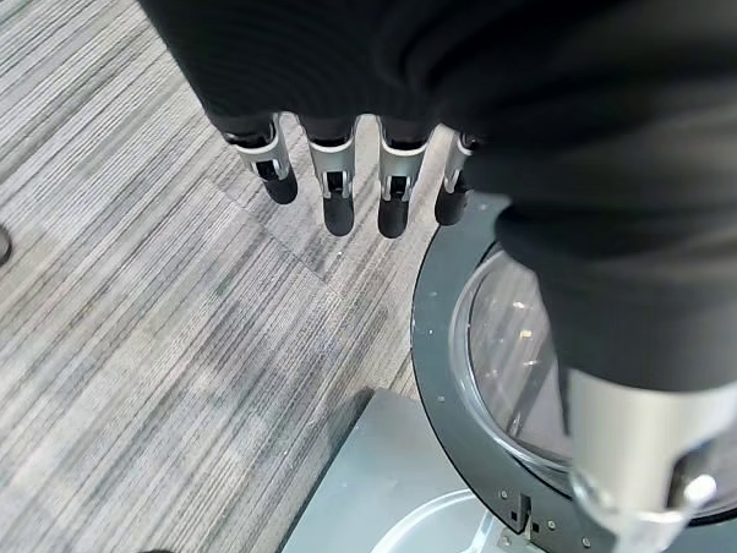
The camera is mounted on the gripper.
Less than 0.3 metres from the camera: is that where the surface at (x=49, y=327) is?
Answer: no
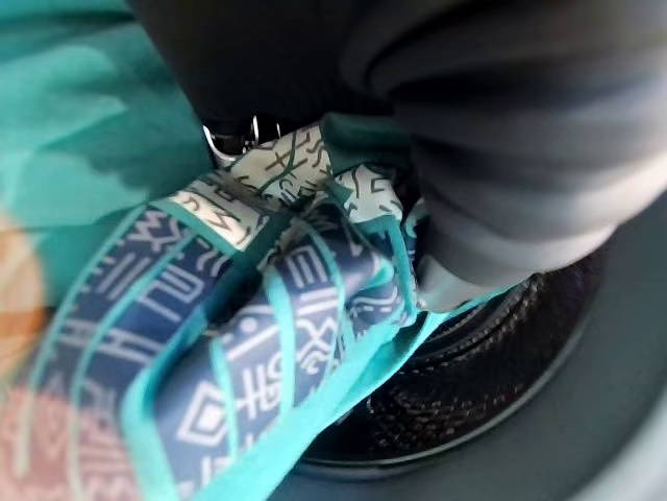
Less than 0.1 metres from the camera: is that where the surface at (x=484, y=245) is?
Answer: yes
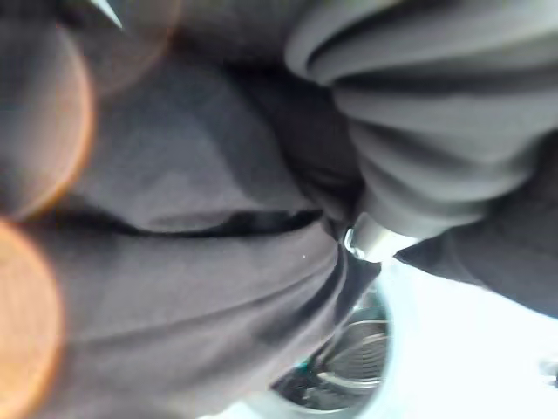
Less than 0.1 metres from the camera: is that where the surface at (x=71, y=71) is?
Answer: yes
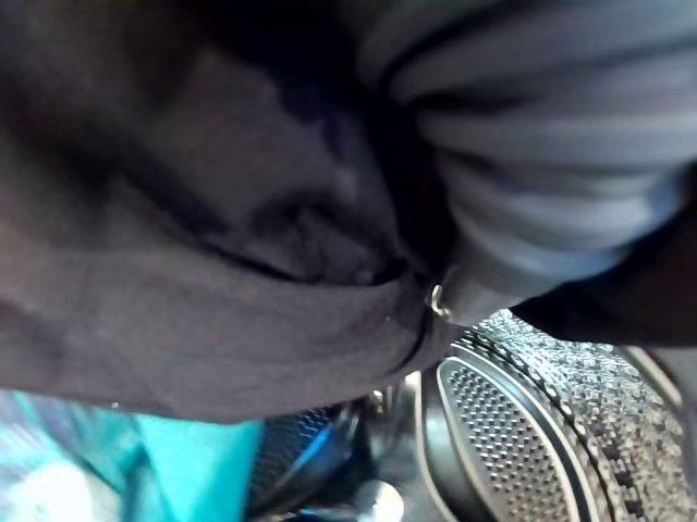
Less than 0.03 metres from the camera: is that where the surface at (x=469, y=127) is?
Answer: no
